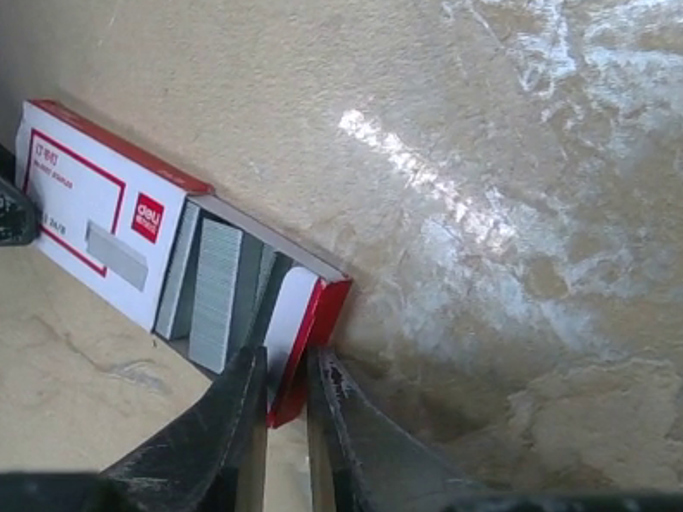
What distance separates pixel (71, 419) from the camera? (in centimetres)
20.9

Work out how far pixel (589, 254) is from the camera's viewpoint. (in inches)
4.7

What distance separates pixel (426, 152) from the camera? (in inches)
5.2

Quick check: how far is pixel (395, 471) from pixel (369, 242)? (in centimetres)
6.9

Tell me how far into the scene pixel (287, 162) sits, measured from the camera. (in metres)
0.152

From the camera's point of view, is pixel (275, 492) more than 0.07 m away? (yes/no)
Yes.

